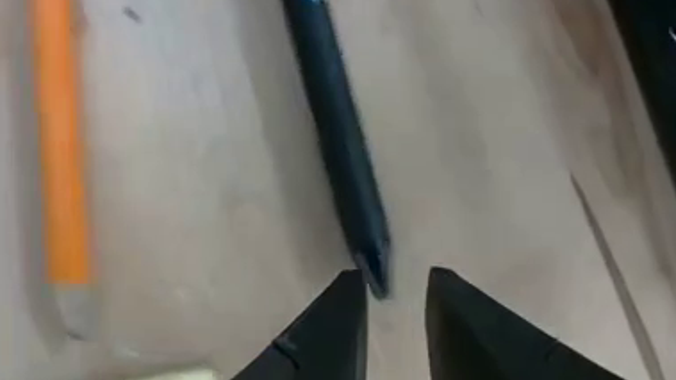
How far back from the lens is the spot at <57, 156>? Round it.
12 cm
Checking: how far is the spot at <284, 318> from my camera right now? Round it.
12 cm
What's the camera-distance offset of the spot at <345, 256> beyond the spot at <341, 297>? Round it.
3 cm
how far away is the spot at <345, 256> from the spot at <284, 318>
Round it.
2 cm
